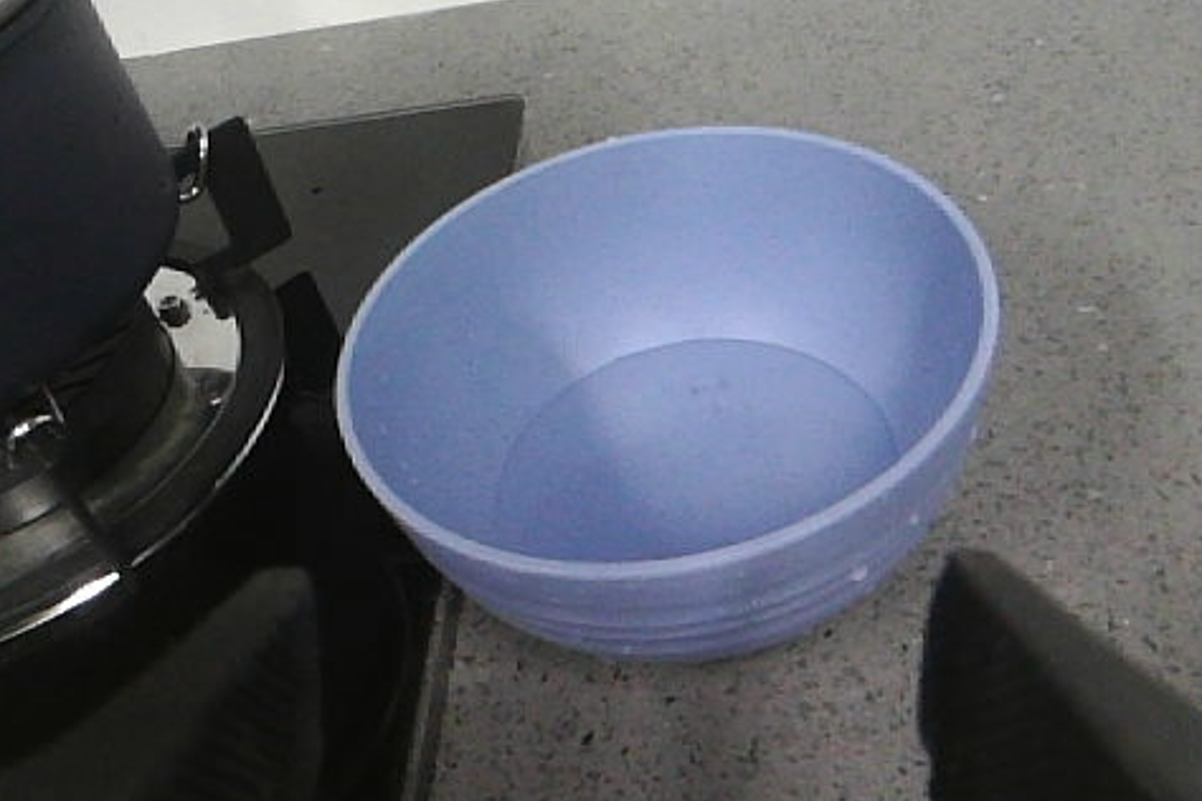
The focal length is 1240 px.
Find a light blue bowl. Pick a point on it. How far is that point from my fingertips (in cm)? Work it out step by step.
Where the fingertips would meet: at (638, 647), depth ~ 11.7 cm
Light blue bowl: at (663, 389), depth ~ 34.9 cm
Forward = object depth - fingertip depth = 34.9 - 11.7 = 23.2 cm
Right of the fingertips ~ 0.8 cm
Down from the fingertips ~ -1.0 cm
Straight-line distance = sqrt(forward**2 + right**2 + down**2) = sqrt(23.2**2 + 0.8**2 + (-1.0)**2) = 23.2 cm
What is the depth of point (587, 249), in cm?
34.8
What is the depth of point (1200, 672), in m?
0.268
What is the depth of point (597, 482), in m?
0.329
